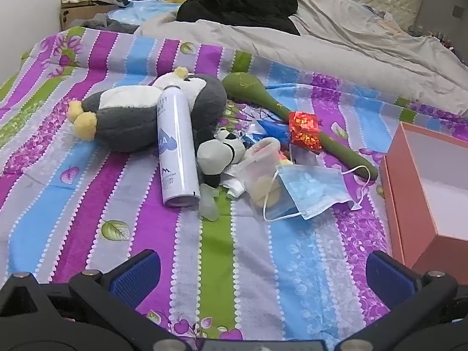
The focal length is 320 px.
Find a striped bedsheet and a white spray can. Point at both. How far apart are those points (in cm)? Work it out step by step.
Striped bedsheet: pixel (53, 185), depth ≈ 47.5 cm
White spray can: pixel (177, 151), depth ≈ 49.1 cm
Difference across the image ≈ 24.3 cm
Depth difference = 49.1 − 47.5 = 1.6 cm
Total distance = √(difference across the image² + depth difference²) = √(24.3² + 1.6²) = 24.4 cm
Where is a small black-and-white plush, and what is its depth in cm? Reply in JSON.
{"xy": [222, 153], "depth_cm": 52.9}
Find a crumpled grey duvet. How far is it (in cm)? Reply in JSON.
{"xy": [350, 36], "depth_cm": 112.4}
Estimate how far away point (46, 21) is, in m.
1.296
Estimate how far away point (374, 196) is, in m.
0.581
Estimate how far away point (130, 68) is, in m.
0.793
